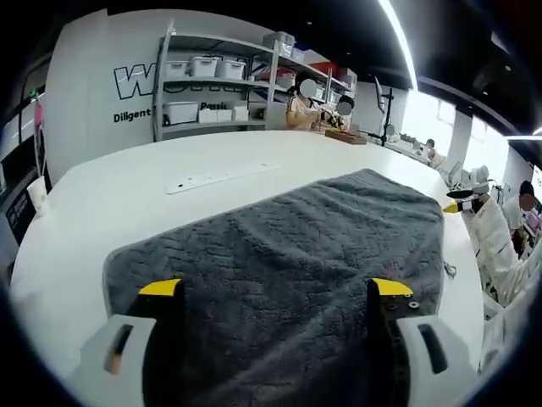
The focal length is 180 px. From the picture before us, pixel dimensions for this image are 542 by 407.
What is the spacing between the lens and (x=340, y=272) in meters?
0.173

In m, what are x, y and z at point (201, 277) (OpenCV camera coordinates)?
(-0.070, 0.071, 0.151)

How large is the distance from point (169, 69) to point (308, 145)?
185.0 cm

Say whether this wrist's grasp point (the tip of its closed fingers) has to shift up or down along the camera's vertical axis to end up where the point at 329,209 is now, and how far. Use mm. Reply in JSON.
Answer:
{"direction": "up", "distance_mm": 40}

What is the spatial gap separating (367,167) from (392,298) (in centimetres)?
63.6

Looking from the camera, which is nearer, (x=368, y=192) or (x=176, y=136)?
(x=368, y=192)

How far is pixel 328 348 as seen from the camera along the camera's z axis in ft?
0.330

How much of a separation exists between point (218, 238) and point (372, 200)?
0.312m

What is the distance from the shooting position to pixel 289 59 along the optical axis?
2.147 metres

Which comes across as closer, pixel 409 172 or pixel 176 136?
pixel 409 172

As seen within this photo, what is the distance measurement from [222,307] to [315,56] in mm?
4974

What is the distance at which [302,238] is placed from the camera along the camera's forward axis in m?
0.219

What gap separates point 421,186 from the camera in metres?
0.535

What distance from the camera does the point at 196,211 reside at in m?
0.249

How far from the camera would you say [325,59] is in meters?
3.499

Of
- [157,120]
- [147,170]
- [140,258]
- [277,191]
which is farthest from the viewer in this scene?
[157,120]

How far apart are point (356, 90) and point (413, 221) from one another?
6170mm

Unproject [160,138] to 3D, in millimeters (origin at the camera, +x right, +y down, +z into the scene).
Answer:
(-1221, -688, 1546)

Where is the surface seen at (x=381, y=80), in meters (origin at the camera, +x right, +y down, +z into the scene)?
(3.478, -3.957, 4.016)

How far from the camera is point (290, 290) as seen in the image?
15.1 centimetres

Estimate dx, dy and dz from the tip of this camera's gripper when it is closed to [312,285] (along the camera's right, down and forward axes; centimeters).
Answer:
(3.9, 2.9, 3.4)

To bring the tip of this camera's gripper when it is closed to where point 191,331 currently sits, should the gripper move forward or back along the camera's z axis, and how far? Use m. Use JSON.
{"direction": "back", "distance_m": 0.023}

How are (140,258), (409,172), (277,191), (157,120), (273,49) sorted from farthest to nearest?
(273,49) → (157,120) → (409,172) → (277,191) → (140,258)

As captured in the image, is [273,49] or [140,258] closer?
[140,258]

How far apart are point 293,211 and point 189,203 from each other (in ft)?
0.548

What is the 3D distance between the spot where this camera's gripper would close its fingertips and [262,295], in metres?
0.038

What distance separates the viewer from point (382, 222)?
0.885ft
